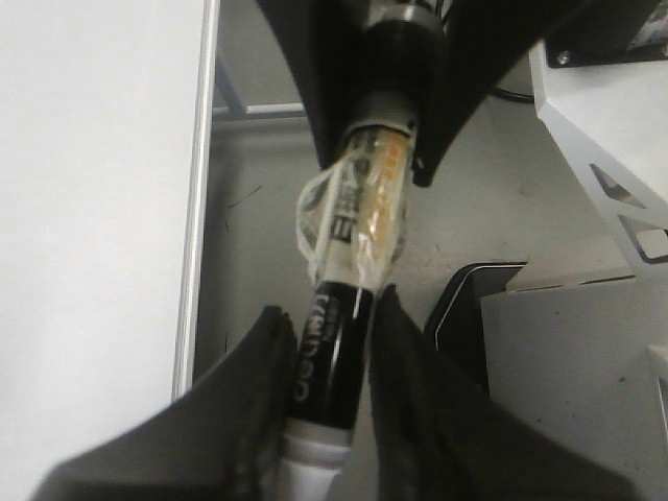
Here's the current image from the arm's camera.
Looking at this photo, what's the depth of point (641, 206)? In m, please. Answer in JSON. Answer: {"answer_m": 0.43}
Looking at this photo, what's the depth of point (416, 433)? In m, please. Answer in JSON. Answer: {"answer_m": 0.08}
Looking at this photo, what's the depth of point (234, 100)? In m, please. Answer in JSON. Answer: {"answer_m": 1.08}
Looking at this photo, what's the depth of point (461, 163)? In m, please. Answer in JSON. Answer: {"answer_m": 1.18}
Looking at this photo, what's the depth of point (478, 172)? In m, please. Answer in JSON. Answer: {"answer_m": 1.17}
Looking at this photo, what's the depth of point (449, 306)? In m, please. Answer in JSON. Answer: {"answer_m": 0.97}
